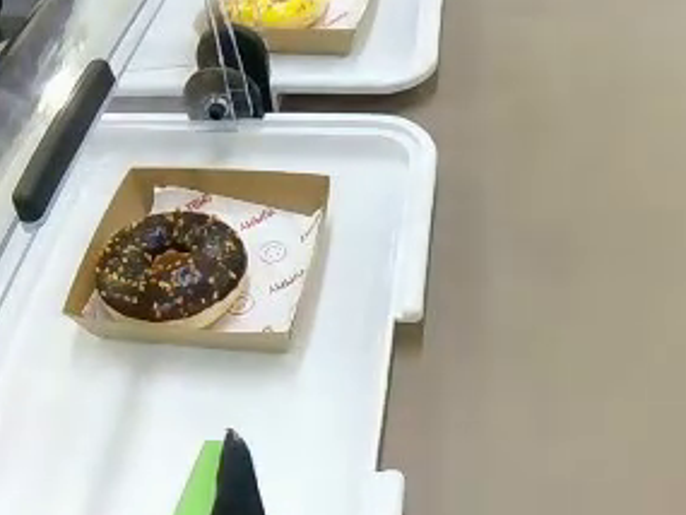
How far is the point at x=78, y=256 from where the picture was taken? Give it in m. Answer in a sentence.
The estimated depth of the point at x=78, y=256 from the camera is 0.565m.

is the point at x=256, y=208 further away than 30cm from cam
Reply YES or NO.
YES.

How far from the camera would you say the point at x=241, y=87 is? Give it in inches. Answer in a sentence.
The camera is separated from the point at x=241, y=87 by 23.2in.

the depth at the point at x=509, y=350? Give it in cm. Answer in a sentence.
The point at x=509, y=350 appears at a camera distance of 49.8cm.

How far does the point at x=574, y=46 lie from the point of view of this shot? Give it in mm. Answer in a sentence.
In this image, the depth of the point at x=574, y=46 is roughly 695mm.

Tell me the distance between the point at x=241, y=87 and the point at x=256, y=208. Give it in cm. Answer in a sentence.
The straight-line distance between the point at x=241, y=87 and the point at x=256, y=208 is 8.7cm.

